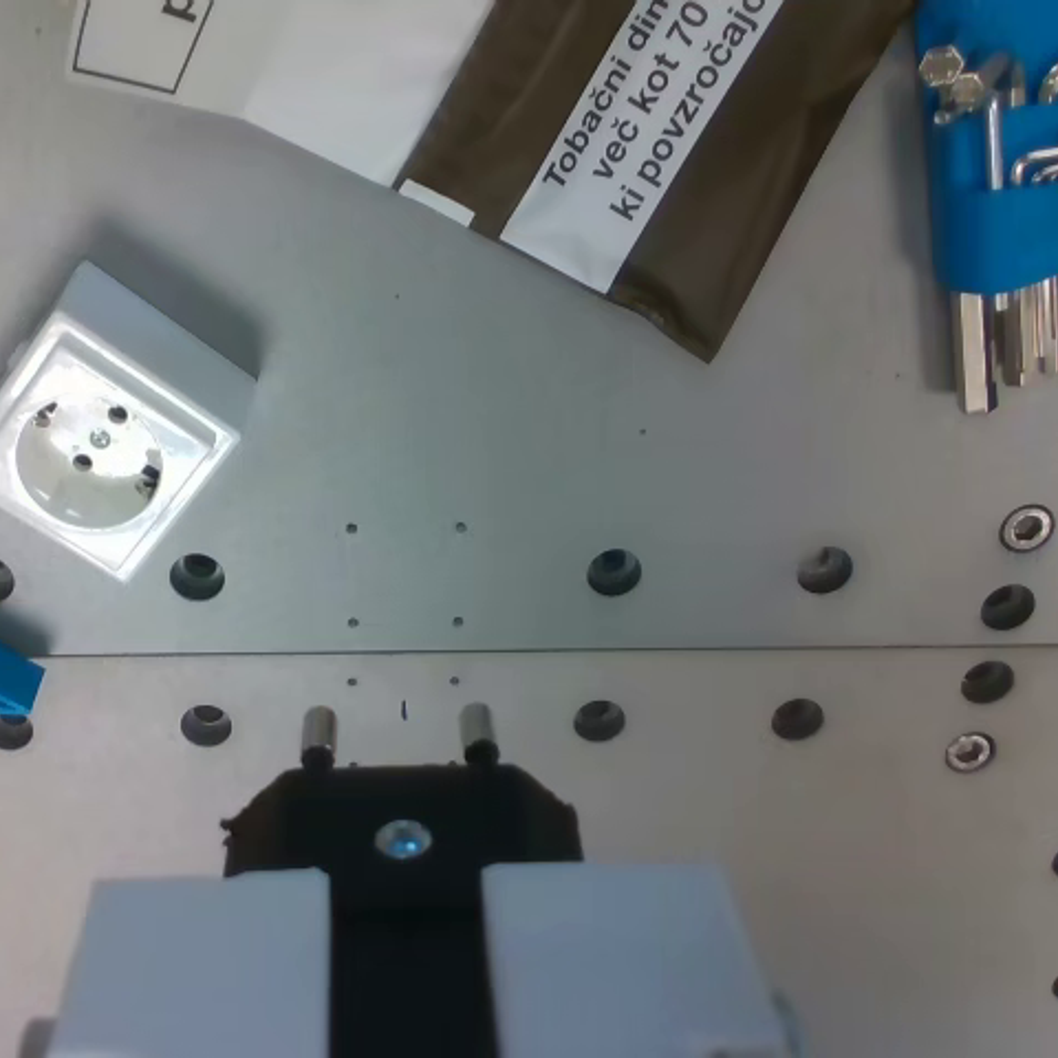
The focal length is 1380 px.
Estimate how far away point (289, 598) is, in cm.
45.0
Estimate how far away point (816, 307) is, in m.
0.408
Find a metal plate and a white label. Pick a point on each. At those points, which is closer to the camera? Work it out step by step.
Metal plate: pixel (545, 441), depth ≈ 42.6 cm
White label: pixel (646, 115), depth ≈ 36.8 cm
Depths: 36.8 < 42.6
Closer to the camera: white label
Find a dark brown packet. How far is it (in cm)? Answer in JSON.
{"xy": [697, 166], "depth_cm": 36.7}
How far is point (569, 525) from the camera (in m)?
0.440
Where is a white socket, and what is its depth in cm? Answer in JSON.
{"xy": [104, 450], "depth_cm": 39.1}
